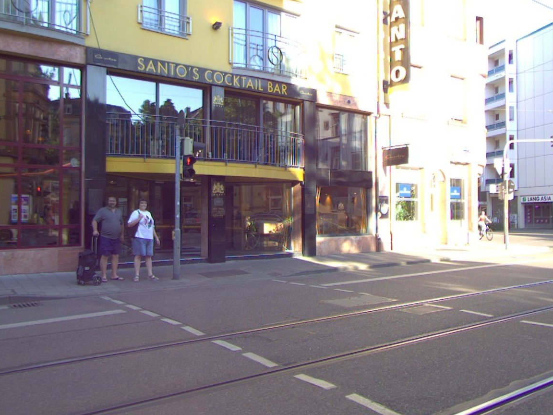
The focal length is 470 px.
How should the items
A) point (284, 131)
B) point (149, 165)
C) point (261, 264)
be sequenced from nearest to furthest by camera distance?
point (149, 165) → point (261, 264) → point (284, 131)

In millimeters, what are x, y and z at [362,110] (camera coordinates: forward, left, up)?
(17663, -3123, 3447)

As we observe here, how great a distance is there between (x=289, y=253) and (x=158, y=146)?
548 cm

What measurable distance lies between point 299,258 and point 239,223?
4.70 m

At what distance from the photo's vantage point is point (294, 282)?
10.3 meters

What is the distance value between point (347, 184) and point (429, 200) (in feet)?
15.3

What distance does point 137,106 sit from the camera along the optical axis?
12564 mm

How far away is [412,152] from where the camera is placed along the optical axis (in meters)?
19.3

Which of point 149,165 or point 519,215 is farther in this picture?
point 519,215

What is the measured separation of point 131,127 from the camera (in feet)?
39.6

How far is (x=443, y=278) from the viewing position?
1080 centimetres

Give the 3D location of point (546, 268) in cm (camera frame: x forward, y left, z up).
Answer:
(1267, -683, -148)

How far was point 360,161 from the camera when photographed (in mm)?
17867

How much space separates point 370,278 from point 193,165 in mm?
5337

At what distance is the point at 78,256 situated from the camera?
973 cm

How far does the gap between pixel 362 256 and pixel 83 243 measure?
828 centimetres

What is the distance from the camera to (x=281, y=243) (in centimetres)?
1584

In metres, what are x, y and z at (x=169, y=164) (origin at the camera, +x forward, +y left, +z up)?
(12.21, 2.81, 1.08)

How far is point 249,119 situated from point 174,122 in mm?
4167

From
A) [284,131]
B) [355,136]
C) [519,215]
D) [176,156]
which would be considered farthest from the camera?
[519,215]

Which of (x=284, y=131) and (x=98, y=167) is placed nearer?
(x=98, y=167)

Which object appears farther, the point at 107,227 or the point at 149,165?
the point at 149,165

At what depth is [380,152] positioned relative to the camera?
58.5 feet
